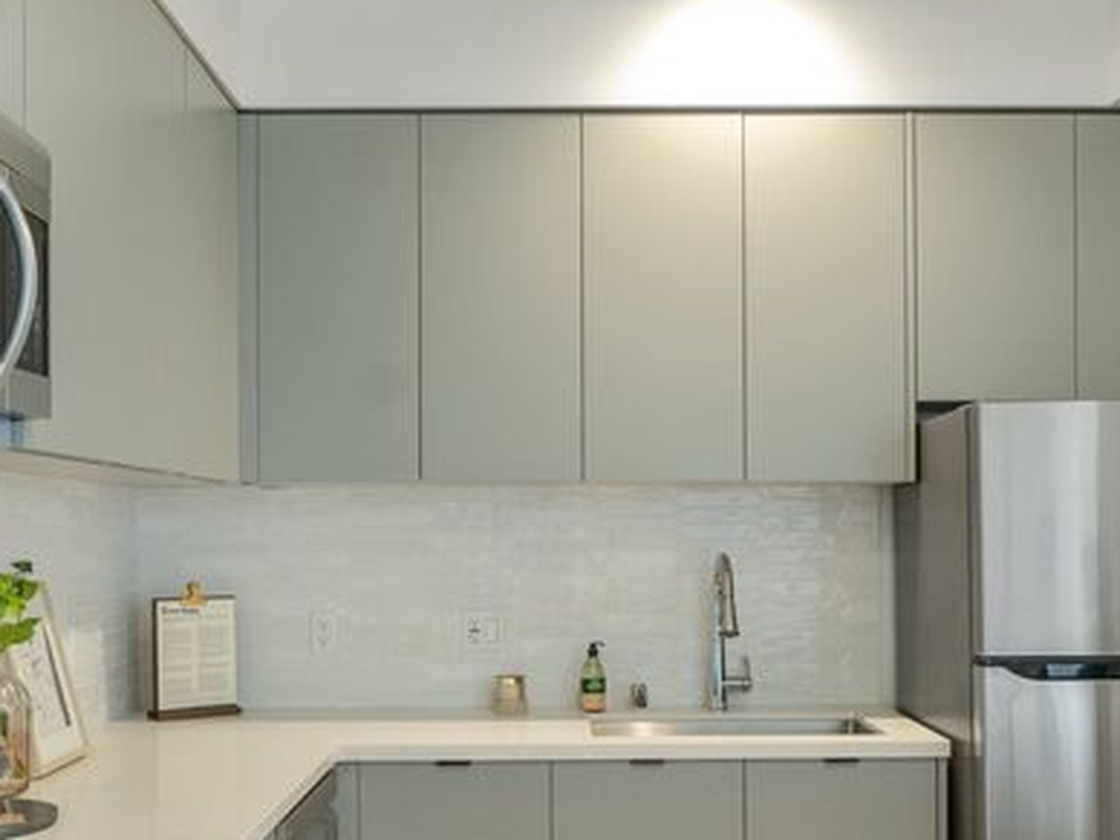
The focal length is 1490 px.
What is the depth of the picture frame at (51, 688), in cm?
293.9
